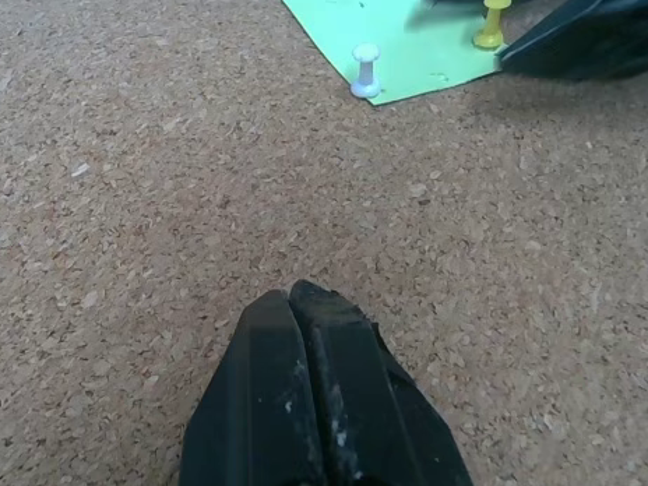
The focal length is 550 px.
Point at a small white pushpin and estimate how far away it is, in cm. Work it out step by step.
Pixel: (366, 53)
Edge pixels: (365, 43), (365, 97)
Apparent span = 97 - 43 = 54 px
Real span ≈ 1.4 cm
Depth = focal length × real span / apparent span = 550 × 1.4 / 54 = 14.3 cm
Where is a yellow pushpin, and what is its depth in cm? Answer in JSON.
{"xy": [490, 39], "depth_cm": 15.5}
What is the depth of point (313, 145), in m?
0.134
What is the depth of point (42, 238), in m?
0.117
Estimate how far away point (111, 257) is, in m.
0.114
